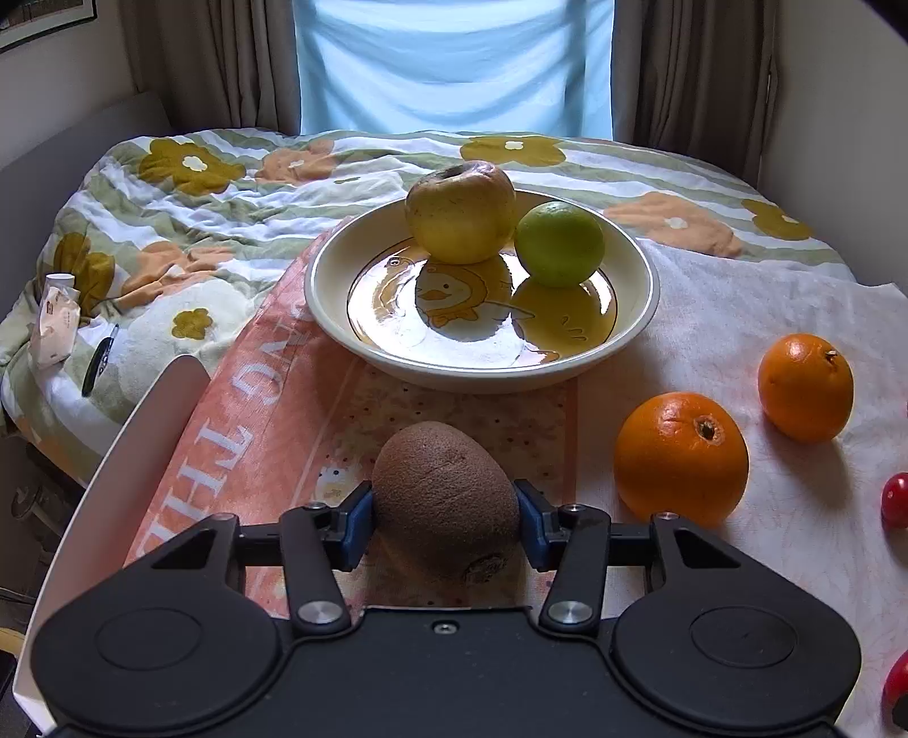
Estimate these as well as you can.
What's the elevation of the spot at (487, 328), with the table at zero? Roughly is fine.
0 cm.
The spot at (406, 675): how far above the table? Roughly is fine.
9 cm.
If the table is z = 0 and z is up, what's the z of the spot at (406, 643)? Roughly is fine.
9 cm.
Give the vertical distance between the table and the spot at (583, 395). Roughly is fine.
0 cm.
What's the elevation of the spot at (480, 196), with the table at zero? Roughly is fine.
5 cm.
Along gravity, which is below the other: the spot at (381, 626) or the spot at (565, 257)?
The spot at (565, 257).
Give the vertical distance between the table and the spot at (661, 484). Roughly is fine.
3 cm.
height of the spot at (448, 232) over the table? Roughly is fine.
3 cm.
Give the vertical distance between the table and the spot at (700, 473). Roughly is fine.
4 cm.
